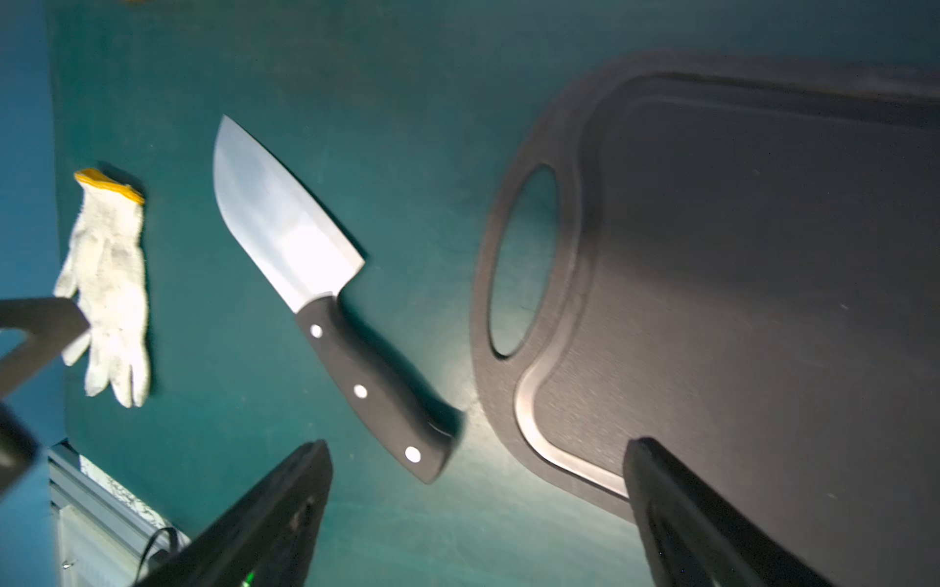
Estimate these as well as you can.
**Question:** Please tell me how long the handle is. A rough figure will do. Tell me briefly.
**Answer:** Probably 0.13 metres.

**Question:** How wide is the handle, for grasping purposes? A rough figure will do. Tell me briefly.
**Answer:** Looks like 0.03 metres.

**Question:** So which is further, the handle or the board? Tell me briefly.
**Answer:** The handle is further away.

